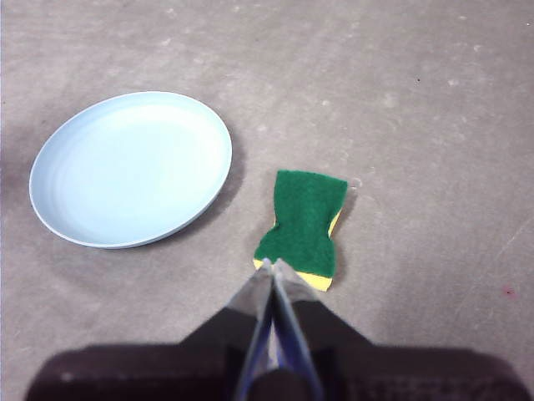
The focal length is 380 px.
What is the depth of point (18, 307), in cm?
32.6
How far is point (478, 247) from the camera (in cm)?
34.3
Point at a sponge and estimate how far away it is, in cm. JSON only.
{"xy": [304, 224], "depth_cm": 32.4}
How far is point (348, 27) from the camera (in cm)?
54.2
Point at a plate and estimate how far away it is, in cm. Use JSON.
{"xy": [131, 169], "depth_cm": 39.8}
